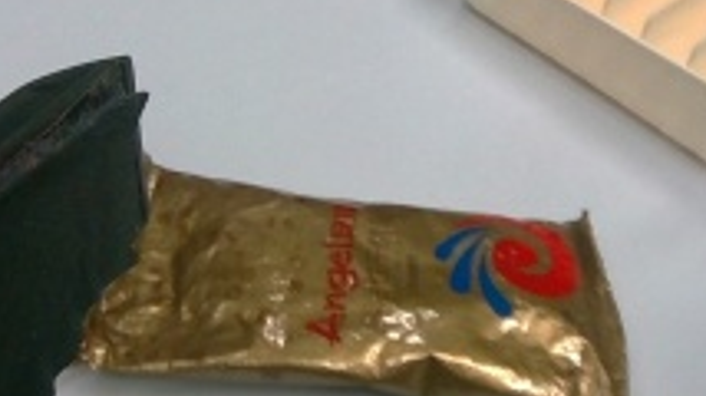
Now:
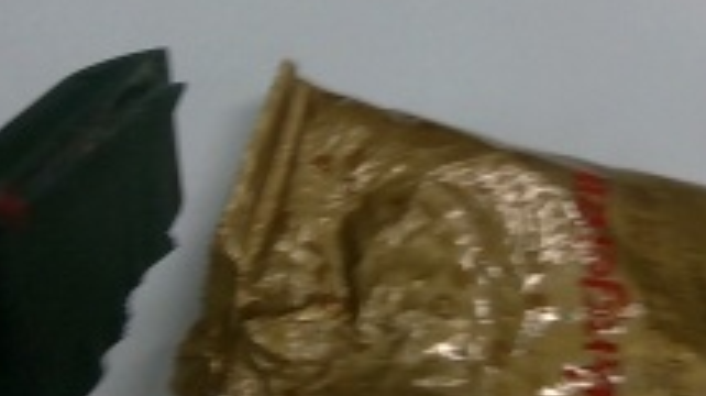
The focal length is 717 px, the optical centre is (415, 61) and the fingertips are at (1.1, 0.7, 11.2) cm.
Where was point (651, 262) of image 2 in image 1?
[380, 256]
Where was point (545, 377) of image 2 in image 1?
[294, 328]
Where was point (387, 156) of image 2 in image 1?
[208, 208]
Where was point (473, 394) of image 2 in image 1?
[246, 341]
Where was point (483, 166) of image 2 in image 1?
[271, 208]
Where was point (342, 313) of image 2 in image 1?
[170, 305]
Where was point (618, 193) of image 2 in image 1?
[365, 216]
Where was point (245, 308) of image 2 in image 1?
[107, 310]
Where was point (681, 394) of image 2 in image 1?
[382, 329]
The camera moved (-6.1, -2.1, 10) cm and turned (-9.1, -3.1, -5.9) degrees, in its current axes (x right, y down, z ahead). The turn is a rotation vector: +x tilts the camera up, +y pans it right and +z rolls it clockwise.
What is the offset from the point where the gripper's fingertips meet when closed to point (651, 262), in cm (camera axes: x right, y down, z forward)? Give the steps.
Same point in image 1: (380, 256)
Lens distortion: small
Corrected for the turn = (380, 256) rotated by (9.1, 3.1, 5.9) degrees = (406, 135)
Disparity in x = 406 − 651 = -245 px
Pixels from centre = 406 − 415 = -9 px
Depth = (focal length × move right − pixels from centre × move ahead) / disparity = (717 × (-6.1) − (-9) × 10) / (-245) = (-4373.7 − (-90)) / (-245) = -4283.7 / (-245) = 17.5 cm
Right of the camera = (x − centre x) × depth / focal length = (651 − 415) × 17.5 / 717 = 5.8 cm
Down from the camera = (y − centre y) × depth / focal length = (262 − 61) × 17.5 / 717 = 4.9 cm
Offset = (right, down, depth) − fingertips = (5.8, 4.9, 17.5) − (1.1, 0.7, 11.2) = (4.7, 4.2, 6.3) cm
Would the fingertips close on that exact spot? no
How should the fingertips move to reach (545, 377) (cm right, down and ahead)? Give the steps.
Same point in image 1: (294, 328)
Lens distortion: small
Corrected for the turn = (294, 328) rotated by (9.1, 3.1, 5.9) degrees = (318, 192)
Disparity in x = 318 − 545 = -227 px
Pixels from centre = 318 − 415 = -97 px
Depth = (focal length × move right − pixels from centre × move ahead) / disparity = (717 × (-6.1) − (-97) × 10) / (-227) = (-4373.7 − (-970)) / (-227) = -3403.7 / (-227) = 15.0 cm
Right of the camera = (x − centre x) × depth / focal length = (545 − 415) × 15.0 / 717 = 2.7 cm
Down from the camera = (y − centre y) × depth / focal length = (377 − 61) × 15.0 / 717 = 6.6 cm
Offset = (right, down, depth) − fingertips = (2.7, 6.6, 15.0) − (1.1, 0.7, 11.2) = (1.6, 5.9, 3.8) cm
Would the fingertips close on that exact spot? no
